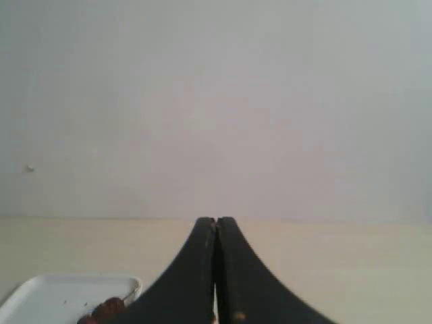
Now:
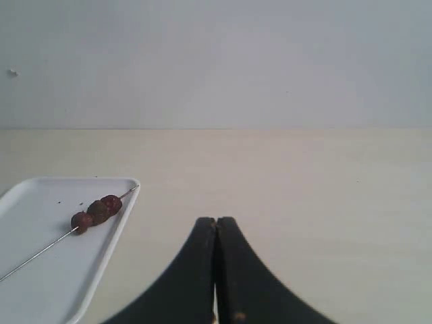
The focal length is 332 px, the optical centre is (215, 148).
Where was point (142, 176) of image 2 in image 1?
[144, 273]
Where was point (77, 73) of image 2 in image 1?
[89, 169]
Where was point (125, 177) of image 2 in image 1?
[127, 275]
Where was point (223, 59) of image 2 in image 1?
[220, 159]
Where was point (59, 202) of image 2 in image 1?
[65, 302]
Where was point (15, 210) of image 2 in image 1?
[24, 310]
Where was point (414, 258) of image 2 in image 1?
out of view
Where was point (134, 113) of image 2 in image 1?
[138, 204]
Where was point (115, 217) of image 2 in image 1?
hidden
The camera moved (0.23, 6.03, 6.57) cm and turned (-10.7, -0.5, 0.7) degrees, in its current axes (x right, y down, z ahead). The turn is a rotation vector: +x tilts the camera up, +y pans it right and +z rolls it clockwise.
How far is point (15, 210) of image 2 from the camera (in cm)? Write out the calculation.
Match in image 1: (24, 310)
Lens distortion: small
Without the rotation = (24, 310) rotated by (10.7, 0.5, -0.7) degrees = (42, 240)
Disparity in y = 240 - 210 = 30 px
Pixels from centre = 240 - 148 = 92 px
Depth = (focal length * move down - pixels from centre * move ahead) / disparity = (332 * 6.03 - 92 * 6.57) / 30 = (2001.96 - 604.44) / 30 = 1397.52 / 30 = 46.6 cm
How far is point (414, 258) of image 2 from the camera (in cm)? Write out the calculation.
Match in image 1: out of view, so can't triangulate
Estimated depth ≈ 37.7 cm
